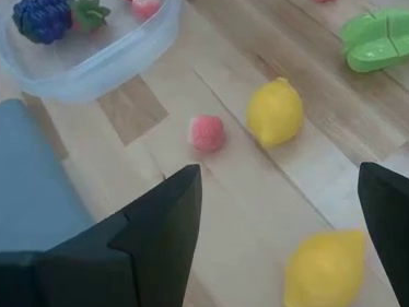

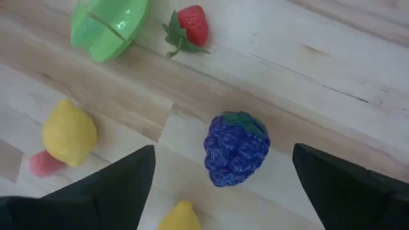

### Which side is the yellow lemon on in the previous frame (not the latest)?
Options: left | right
right

